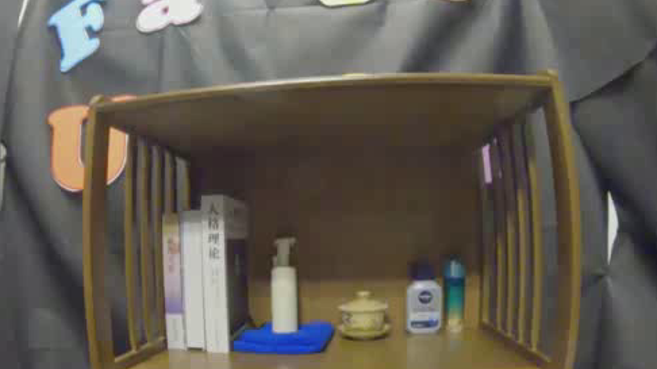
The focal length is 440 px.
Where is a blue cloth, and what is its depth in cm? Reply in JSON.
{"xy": [256, 341], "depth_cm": 64.5}
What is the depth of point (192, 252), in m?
0.649
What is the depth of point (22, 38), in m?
1.158
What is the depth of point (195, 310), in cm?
64.8
